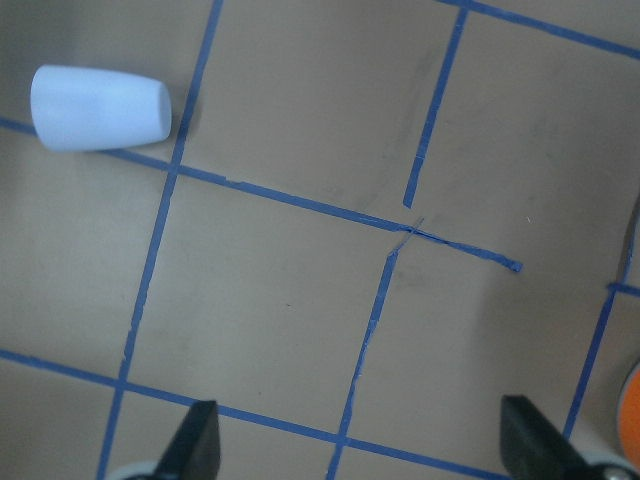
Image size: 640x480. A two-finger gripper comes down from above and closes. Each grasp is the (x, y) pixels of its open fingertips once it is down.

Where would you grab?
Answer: [[107, 63], [109, 158]]

